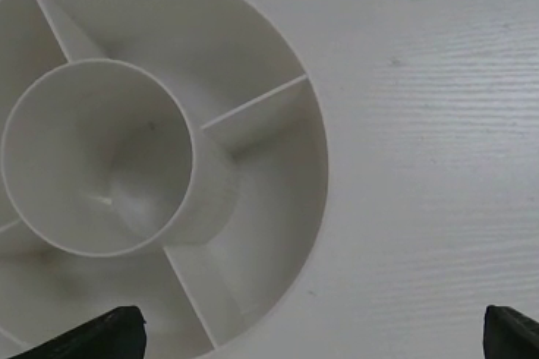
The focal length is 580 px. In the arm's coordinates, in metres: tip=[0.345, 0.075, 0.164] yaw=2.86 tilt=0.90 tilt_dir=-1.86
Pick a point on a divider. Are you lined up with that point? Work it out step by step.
Divider: at (245, 126)
Where the gripper would land, going straight down: (316, 290)
Gap right in the picture ≈ -0.029 m
Gap up in the picture ≈ 0.070 m
Picture right, in the arm's axes = (cos(yaw), sin(yaw)) = (cos(2.86), sin(2.86)) = (-0.961, 0.278)
Picture up, in the arm's axes = (-sin(yaw), cos(yaw)) = (-0.278, -0.961)
Move = gap right × picture right + gap up × picture up = -0.029 × (-0.961, 0.278) + 0.070 × (-0.278, -0.961) = (0.008, -0.075) m
Goal = tip + move = (0.345, 0.075) + (0.008, -0.075) = (0.353, 0.000) m
Distance to move = √(0.008² + (-0.075)²) = 0.075 m
Lined up (within 0.02 m)? 0.075 ≥ 0.02, so no
